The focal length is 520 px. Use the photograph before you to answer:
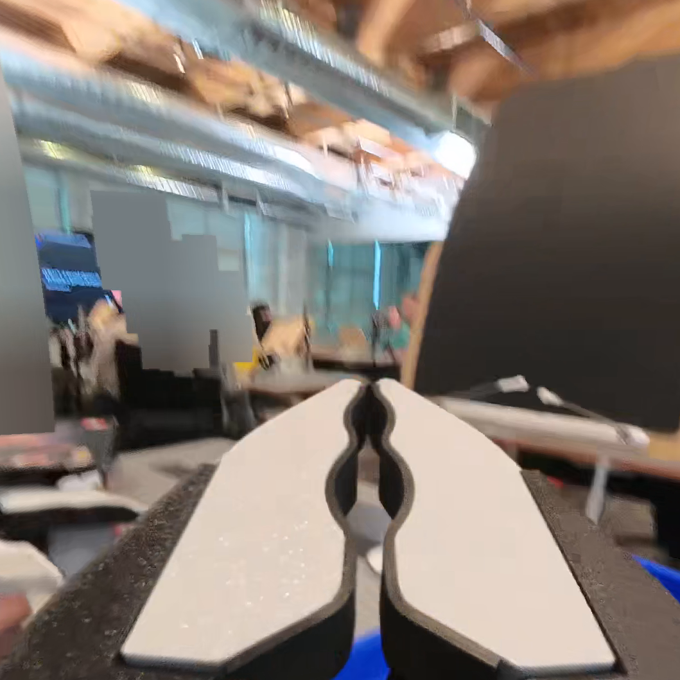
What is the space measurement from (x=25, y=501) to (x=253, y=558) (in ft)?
0.981

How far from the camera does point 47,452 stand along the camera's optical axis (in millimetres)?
620

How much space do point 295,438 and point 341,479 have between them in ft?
0.047

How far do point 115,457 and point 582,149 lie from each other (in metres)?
0.812

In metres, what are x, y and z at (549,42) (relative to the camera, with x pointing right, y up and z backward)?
(1.692, 2.302, -4.464)

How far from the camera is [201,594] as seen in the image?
0.068m

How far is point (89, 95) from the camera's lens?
197.31 inches

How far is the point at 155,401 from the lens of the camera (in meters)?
2.396

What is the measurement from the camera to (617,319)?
1.580ft

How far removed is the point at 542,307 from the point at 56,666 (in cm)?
54.0

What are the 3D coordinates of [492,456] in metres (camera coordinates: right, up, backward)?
(0.030, -0.023, -0.096)

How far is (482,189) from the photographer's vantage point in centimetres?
64.3

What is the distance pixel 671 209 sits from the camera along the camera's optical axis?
486mm

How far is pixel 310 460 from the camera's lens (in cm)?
9.5

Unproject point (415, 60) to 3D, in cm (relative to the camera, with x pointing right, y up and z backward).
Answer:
(68.2, 234.6, -490.7)

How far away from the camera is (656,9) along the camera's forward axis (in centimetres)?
399.8
